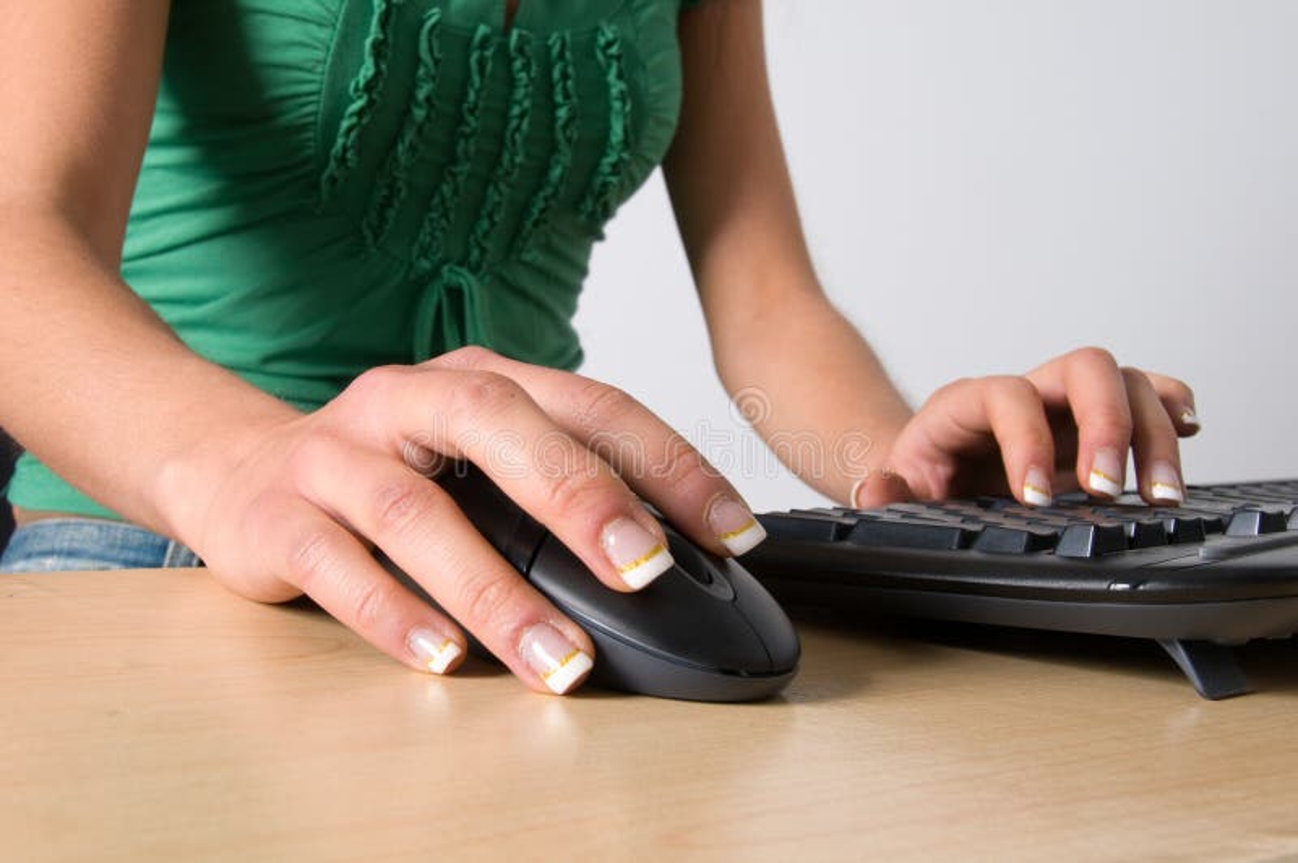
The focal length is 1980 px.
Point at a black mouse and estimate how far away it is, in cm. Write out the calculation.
Position in the image: (656, 620)
Endpoints: (438, 480), (792, 678)
Size in pixels = √((792 - 438)² + (678 - 480)²) = 406 px
Actual size ≈ 10.3 cm
Distance from the camera = focal length × actual size / size in pixels = 1980 × 10.3 / 406 = 50.2 cm
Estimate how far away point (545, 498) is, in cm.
51.3
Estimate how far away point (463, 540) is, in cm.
52.5
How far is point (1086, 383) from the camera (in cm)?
68.1
